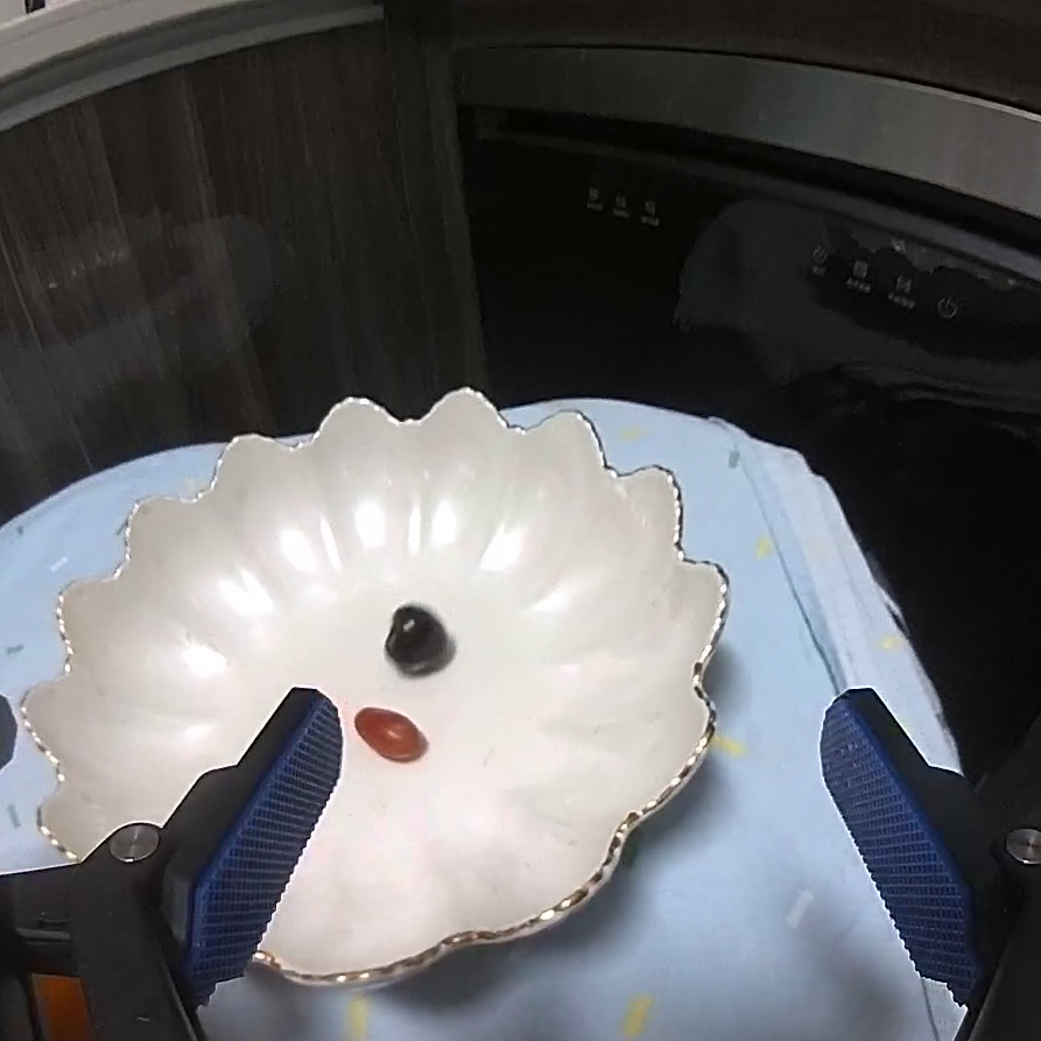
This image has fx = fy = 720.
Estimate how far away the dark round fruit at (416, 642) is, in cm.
32.0
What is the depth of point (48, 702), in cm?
22.6
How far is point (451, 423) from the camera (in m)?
0.36
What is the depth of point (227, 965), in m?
0.07
